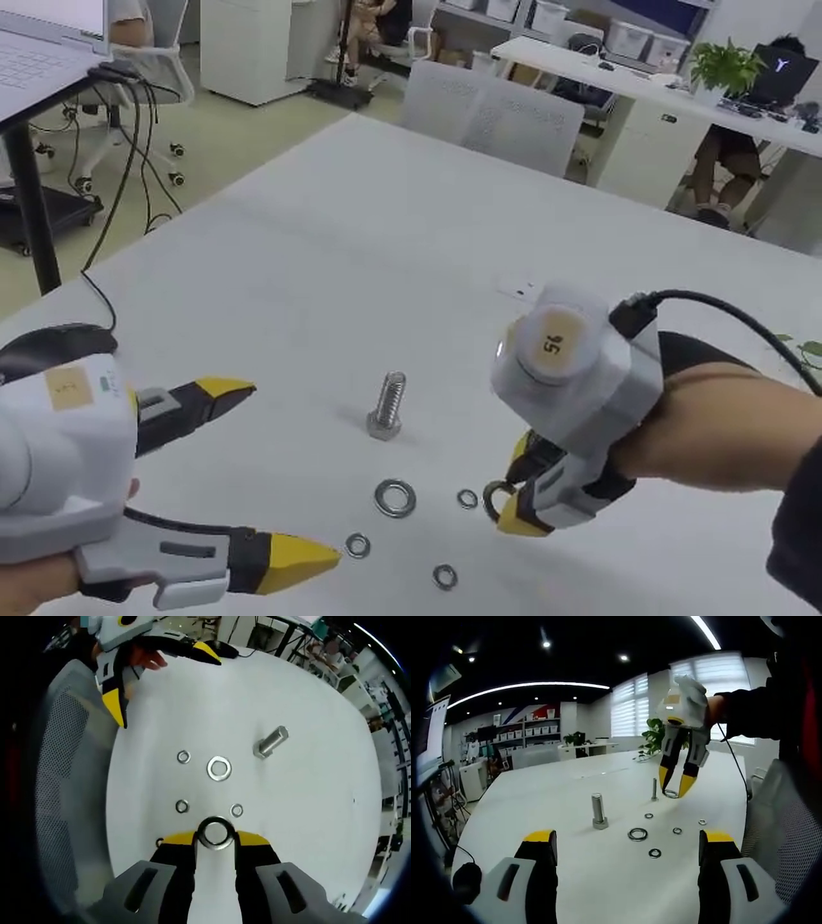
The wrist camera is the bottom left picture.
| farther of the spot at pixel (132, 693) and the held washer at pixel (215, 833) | the spot at pixel (132, 693) |
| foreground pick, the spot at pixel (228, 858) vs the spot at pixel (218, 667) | the spot at pixel (228, 858) |
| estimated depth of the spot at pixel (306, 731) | 23 centimeters |
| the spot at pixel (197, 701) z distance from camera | 22 centimeters |
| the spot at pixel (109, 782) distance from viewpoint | 17 centimeters |
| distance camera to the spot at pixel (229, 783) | 19 centimeters |
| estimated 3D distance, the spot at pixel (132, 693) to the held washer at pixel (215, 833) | 30 centimeters |
